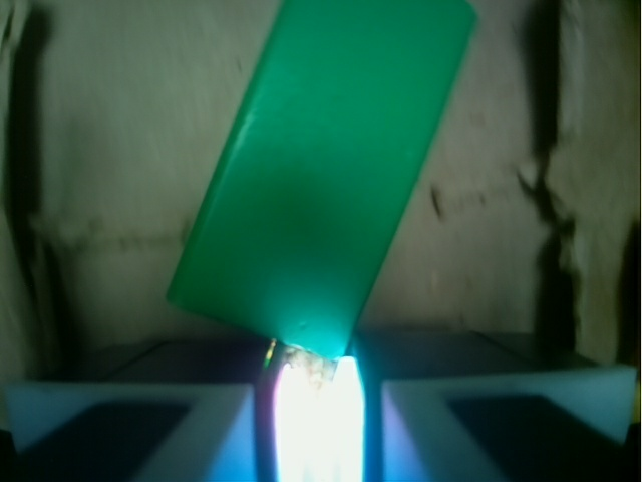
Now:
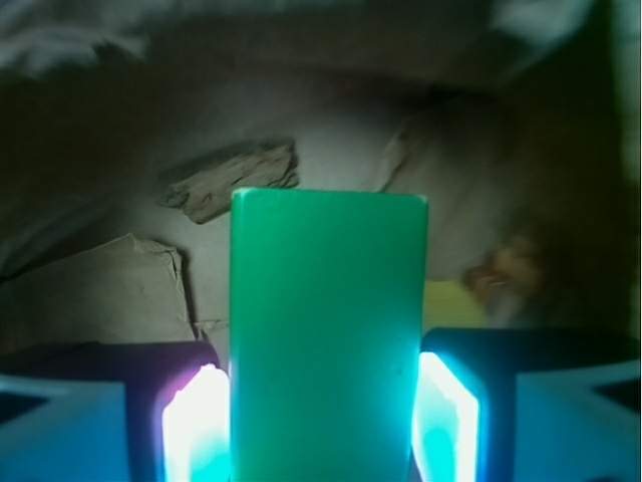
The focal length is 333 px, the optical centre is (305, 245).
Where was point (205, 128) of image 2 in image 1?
out of view
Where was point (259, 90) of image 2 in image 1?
out of view
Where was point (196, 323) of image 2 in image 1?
[21, 219]
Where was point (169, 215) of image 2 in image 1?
out of view
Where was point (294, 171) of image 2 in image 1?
out of view
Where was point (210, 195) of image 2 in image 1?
out of view
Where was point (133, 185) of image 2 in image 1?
out of view
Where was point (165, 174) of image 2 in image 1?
out of view
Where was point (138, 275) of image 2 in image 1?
out of view
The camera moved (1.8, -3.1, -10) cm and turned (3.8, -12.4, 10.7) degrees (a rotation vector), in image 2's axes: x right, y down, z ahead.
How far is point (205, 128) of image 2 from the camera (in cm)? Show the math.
Match in image 1: out of view, so can't triangulate
Depth ~ 14.5 cm
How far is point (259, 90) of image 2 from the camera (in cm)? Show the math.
Match in image 1: out of view, so can't triangulate
Depth ~ 13.7 cm
